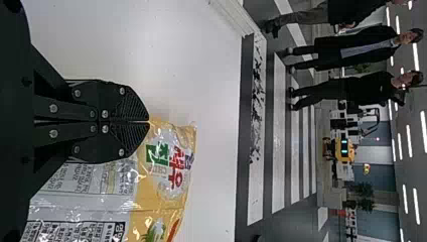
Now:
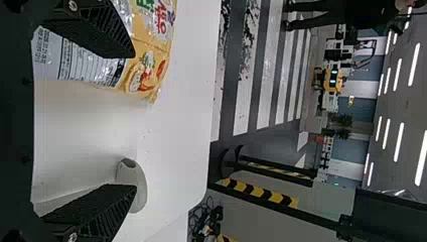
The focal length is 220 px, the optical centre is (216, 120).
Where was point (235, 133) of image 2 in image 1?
[249, 222]
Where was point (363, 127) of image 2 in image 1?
[386, 196]
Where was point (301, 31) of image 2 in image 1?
[305, 106]
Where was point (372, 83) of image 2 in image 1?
[384, 148]
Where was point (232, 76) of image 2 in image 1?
[243, 160]
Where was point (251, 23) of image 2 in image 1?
[258, 106]
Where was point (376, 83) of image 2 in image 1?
[388, 148]
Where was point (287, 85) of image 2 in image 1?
[298, 159]
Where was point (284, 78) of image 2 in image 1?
[295, 152]
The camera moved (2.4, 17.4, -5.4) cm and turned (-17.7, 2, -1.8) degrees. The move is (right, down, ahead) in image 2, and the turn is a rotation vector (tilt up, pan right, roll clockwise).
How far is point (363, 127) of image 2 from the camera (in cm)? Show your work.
Same point in image 1: (386, 196)
Lens distortion: small
Corrected for the turn = (386, 196) rotated by (17.7, -2, 1.8) degrees = (364, 129)
Shift in y = 129 - 127 = 2 px, too small to triangulate
Depth ≈ 1076.7 cm
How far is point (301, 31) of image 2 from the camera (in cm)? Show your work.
Same point in image 1: (305, 106)
Lens distortion: small
Corrected for the turn = (305, 106) rotated by (17.7, -2, 1.8) degrees = (303, 38)
Shift in y = 38 - 31 = 7 px, too small to triangulate
Depth ≈ 461.0 cm
